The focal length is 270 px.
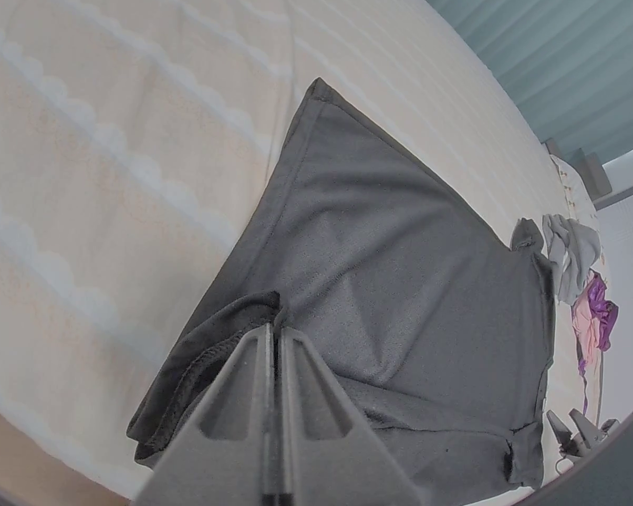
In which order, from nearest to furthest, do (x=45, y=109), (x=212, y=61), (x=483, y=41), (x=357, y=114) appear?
(x=45, y=109)
(x=212, y=61)
(x=357, y=114)
(x=483, y=41)

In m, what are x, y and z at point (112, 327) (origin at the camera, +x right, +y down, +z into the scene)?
(-0.100, 0.043, 0.115)

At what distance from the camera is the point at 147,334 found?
0.125 m

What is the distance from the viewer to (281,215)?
0.173 meters

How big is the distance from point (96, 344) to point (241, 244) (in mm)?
96

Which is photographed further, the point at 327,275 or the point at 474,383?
the point at 474,383

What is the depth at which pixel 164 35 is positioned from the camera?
0.151 metres

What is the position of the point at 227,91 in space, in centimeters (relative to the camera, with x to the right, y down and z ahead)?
(-6.7, -12.2, 17.5)

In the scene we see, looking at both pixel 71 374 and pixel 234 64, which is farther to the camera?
pixel 234 64

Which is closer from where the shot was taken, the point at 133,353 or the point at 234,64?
the point at 133,353

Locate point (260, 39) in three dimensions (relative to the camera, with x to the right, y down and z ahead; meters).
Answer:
(-0.049, -0.203, 0.205)

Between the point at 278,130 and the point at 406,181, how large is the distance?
14.0 cm

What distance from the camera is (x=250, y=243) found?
6.24 inches

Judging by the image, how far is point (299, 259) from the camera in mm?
174

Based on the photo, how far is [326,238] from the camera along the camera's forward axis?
0.190 metres

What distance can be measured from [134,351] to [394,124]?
0.320 meters

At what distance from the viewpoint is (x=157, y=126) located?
0.142 meters

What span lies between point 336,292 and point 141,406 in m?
0.133

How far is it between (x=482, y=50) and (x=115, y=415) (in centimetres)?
174.1

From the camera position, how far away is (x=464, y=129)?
0.424 meters

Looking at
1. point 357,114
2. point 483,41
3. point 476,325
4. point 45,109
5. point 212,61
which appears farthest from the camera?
point 483,41

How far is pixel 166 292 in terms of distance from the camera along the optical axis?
13.4 centimetres

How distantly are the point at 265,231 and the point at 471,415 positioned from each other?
0.927 ft
